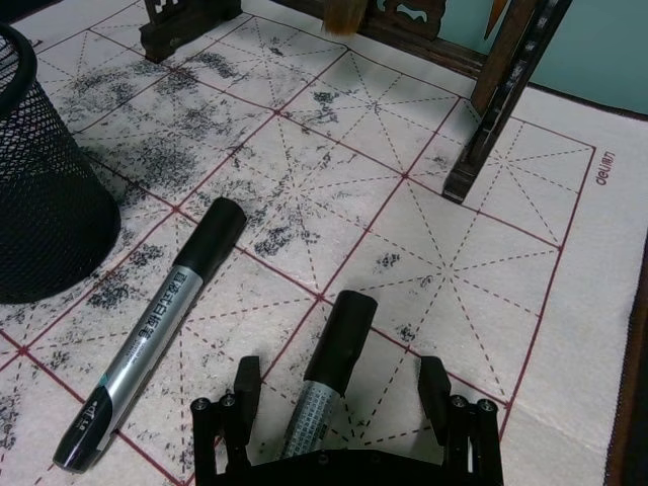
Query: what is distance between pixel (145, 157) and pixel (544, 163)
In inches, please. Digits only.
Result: 10.2
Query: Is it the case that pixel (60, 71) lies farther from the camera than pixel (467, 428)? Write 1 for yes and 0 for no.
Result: 1
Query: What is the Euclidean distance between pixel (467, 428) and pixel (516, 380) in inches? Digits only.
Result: 2.6
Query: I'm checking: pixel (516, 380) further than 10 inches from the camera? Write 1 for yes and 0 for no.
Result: 0
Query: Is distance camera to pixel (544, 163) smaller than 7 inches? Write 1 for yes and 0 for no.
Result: 0
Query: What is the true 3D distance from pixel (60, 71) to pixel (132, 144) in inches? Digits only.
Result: 4.2
